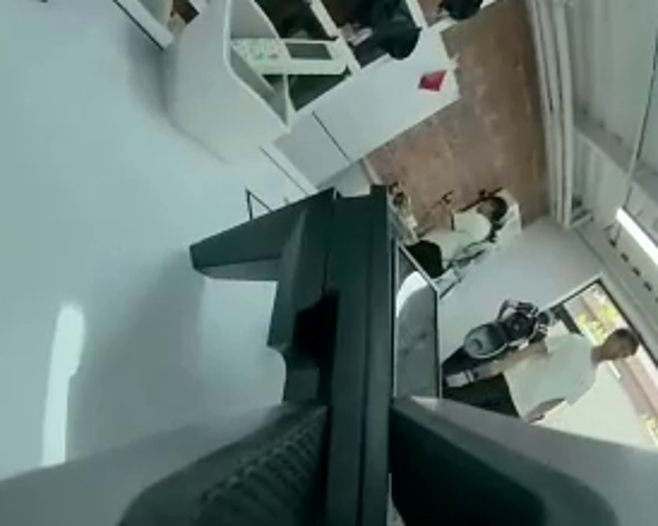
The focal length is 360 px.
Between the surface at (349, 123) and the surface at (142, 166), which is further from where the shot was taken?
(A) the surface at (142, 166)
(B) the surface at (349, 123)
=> B
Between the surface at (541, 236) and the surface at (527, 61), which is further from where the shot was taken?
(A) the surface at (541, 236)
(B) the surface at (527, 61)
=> A
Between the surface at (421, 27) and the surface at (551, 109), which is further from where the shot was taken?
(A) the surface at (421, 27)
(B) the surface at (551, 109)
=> B
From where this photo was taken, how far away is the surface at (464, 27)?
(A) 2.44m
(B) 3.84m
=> A
